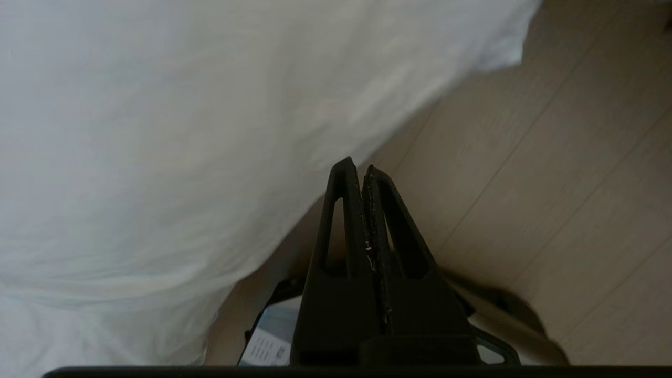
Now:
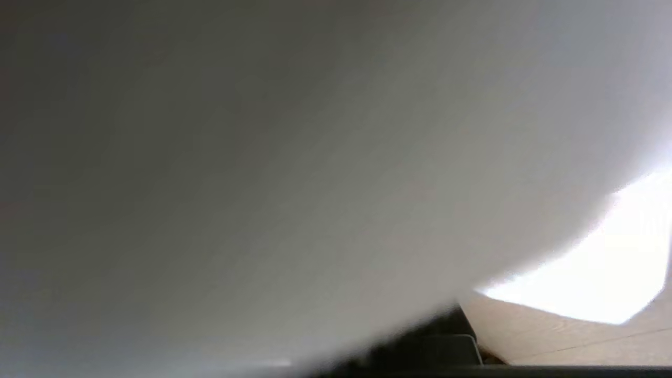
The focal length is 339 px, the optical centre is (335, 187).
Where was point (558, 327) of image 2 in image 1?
[527, 234]
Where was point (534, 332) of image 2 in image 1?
[512, 247]
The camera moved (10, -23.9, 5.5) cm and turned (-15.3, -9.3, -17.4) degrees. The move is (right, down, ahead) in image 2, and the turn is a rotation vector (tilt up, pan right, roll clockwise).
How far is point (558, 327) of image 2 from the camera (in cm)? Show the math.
Match in image 1: (527, 234)
Lens distortion: small
Without the rotation = (527, 234) rotated by (15.3, 9.3, 17.4) degrees = (589, 213)
Disparity in y = 213 - 327 = -114 px
Pixels from centre = 213 - 187 = 26 px
Depth = (focal length · move down - pixels from centre · move ahead) / disparity = (339 · (-23.9) - 26 · 5.5) / (-114) = (-8102.1 - 143) / (-114) = -8245.1 / (-114) = 72.3 cm
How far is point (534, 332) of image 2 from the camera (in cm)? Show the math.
Match in image 1: (512, 247)
Lens distortion: small
Without the rotation = (512, 247) rotated by (15.3, 9.3, 17.4) degrees = (566, 221)
Disparity in y = 221 - 332 = -111 px
Pixels from centre = 221 - 187 = 34 px
Depth = (focal length · move down - pixels from centre · move ahead) / disparity = (339 · (-23.9) - 34 · 5.5) / (-111) = (-8102.1 - 187) / (-111) = -8289.1 / (-111) = 74.7 cm
